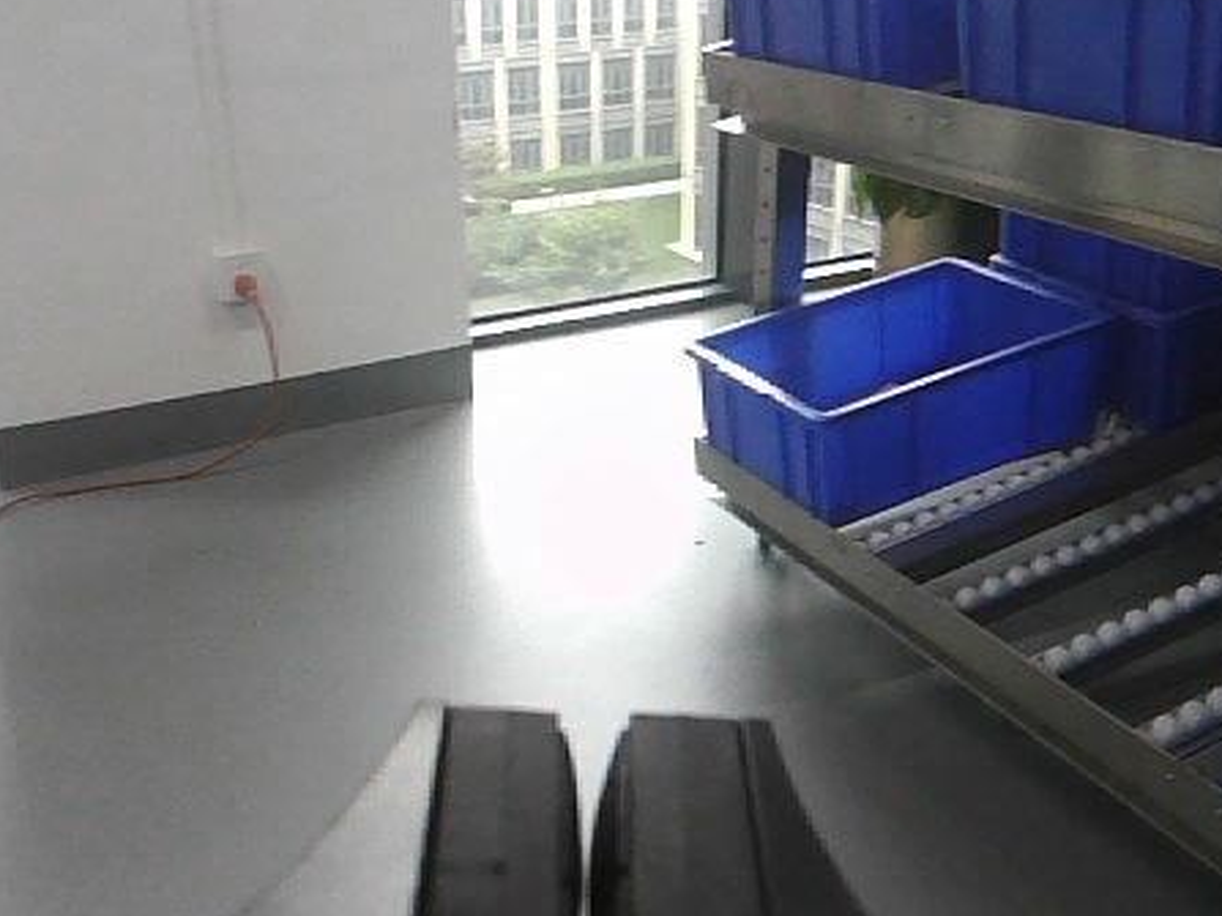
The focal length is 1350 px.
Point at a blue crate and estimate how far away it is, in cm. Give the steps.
Pixel: (947, 411)
Edges: (714, 447), (1107, 323)
Span in the image = √((1107 - 714)² + (447 - 323)²) = 412 px
Real span ≈ 57.8 cm
Distance from the camera = focal length · real span / span in the image = 1350 · 57.8 / 412 = 189.4 cm
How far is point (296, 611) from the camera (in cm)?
208.3
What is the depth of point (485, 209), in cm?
303.8
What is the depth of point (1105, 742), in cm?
145.1
